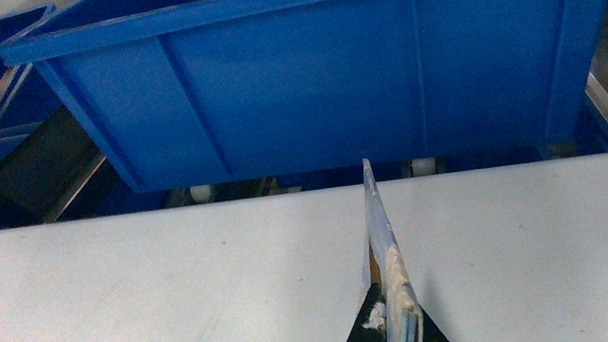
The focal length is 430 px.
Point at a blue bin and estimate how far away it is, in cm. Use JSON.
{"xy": [228, 61], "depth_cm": 32.8}
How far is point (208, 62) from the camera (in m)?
0.329
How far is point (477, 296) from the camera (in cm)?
25.3
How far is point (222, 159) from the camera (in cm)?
40.0
